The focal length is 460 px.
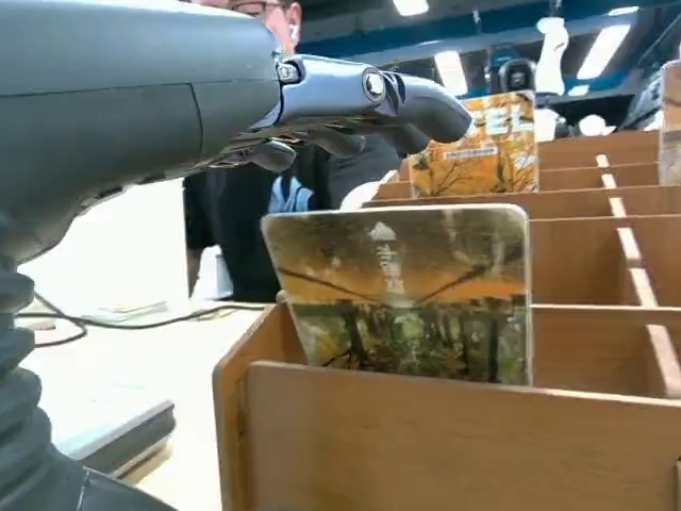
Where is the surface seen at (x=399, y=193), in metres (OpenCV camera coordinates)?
(0.026, -0.027, 0.202)

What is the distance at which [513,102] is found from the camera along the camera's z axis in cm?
17.2

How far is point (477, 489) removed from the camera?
3.53 inches

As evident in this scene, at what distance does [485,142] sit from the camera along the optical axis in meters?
0.178

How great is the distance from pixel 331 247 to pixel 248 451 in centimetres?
5.6

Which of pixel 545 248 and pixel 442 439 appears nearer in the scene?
pixel 442 439

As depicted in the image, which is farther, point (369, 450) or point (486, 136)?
point (486, 136)

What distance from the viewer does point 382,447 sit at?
97 millimetres

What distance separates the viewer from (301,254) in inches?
3.73

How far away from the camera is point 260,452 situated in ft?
0.356

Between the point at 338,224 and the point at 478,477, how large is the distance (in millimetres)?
57

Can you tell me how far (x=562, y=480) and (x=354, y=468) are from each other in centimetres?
4.2

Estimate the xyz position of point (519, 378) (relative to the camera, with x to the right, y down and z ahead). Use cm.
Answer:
(3.7, 2.6, 9.3)

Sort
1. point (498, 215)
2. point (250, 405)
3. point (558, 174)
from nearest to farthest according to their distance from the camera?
1. point (498, 215)
2. point (250, 405)
3. point (558, 174)

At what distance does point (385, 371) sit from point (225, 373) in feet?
0.125

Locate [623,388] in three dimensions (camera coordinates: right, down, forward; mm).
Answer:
(64, 30, 101)

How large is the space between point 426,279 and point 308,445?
4.8cm

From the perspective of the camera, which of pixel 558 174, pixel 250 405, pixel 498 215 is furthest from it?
pixel 558 174

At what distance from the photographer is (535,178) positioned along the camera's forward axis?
17.3 centimetres

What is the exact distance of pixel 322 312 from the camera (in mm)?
101

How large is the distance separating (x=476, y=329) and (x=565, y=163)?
131 millimetres

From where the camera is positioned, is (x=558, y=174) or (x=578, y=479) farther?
(x=558, y=174)

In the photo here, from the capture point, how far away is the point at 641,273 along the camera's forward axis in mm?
112
